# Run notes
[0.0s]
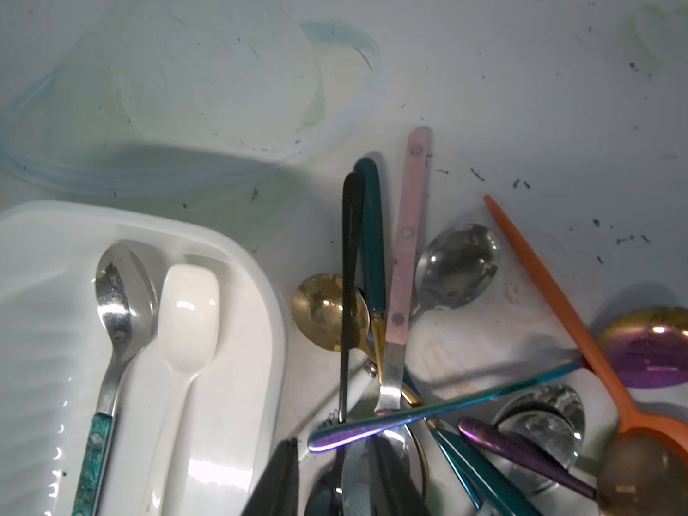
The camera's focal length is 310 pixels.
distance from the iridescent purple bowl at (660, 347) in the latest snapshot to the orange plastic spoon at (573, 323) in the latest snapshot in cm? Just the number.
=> 3.6
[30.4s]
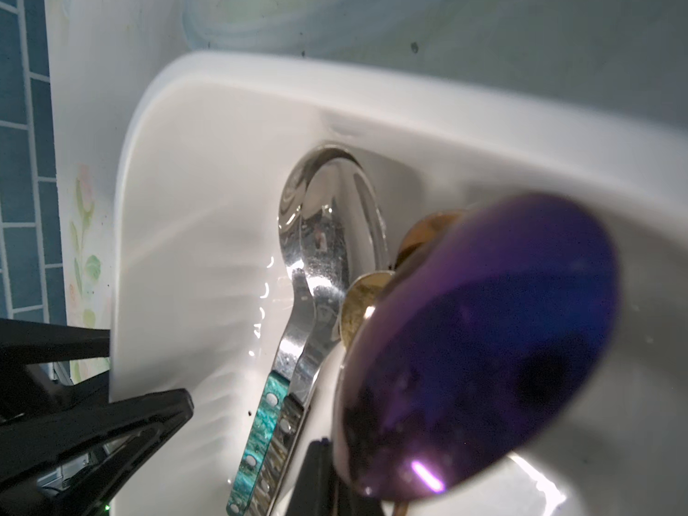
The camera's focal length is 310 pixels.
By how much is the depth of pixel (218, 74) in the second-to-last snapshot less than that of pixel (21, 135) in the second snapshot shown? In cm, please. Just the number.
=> 17.3
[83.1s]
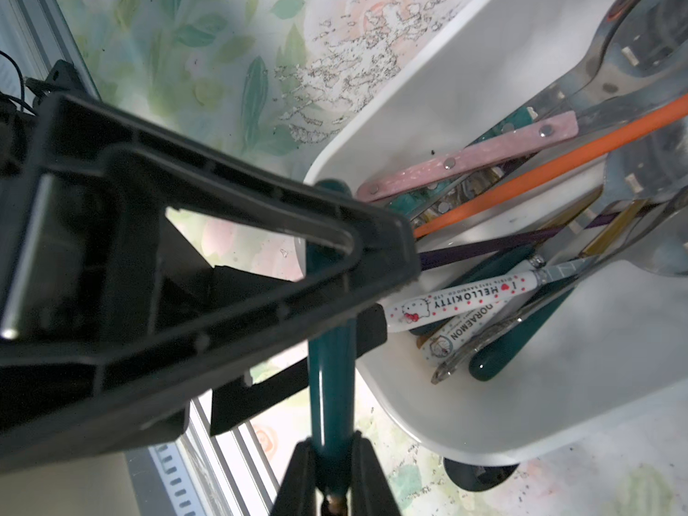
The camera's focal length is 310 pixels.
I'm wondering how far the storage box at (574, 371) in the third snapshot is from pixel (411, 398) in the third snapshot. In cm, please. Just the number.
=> 9.3
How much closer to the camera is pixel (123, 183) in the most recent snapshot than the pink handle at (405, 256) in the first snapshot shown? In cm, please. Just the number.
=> 12.4
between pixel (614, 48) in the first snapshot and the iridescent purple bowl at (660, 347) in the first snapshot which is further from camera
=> pixel (614, 48) in the first snapshot
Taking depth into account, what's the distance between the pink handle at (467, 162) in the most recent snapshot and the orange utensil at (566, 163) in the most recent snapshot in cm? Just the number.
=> 4.5
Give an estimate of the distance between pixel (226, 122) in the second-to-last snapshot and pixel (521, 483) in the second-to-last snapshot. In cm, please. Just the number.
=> 13.8
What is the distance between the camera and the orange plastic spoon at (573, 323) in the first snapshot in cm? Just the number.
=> 17.8
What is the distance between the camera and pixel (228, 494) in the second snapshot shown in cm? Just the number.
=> 17.7
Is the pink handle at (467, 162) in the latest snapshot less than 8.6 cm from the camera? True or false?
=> False
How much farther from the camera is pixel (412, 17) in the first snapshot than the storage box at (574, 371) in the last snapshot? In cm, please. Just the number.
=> 3.2
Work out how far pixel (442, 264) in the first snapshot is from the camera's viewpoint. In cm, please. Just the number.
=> 17.9
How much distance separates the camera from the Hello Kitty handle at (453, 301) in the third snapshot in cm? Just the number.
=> 16.9
